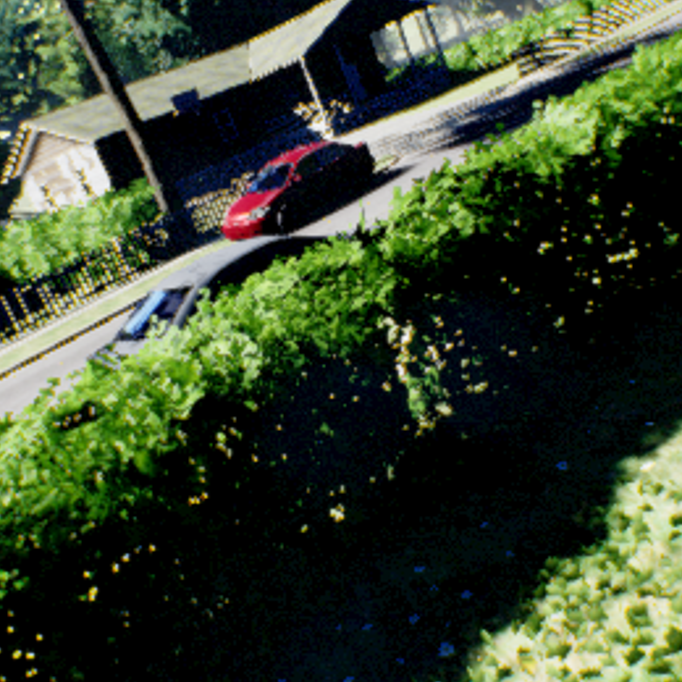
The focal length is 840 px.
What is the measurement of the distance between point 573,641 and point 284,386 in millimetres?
2231

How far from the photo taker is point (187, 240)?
26415 mm

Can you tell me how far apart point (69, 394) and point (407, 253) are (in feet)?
8.61

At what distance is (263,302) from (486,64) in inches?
2012

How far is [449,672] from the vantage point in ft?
16.0

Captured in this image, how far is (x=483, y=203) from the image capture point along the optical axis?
696 cm

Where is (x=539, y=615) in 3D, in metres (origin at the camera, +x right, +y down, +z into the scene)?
(1.13, 1.54, 4.99)

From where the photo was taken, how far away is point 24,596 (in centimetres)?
436

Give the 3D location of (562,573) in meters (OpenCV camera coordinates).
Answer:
(1.34, 1.38, 5.27)

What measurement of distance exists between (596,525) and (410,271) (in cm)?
217

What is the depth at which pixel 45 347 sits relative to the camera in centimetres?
1851

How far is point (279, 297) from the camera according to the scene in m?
6.04

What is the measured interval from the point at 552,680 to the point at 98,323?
16.1 m

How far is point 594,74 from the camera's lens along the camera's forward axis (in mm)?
27170

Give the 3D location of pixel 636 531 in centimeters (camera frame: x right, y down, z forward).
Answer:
(183, 116, 540)

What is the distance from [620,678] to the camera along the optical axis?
4377 millimetres

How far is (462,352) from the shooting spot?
266 inches
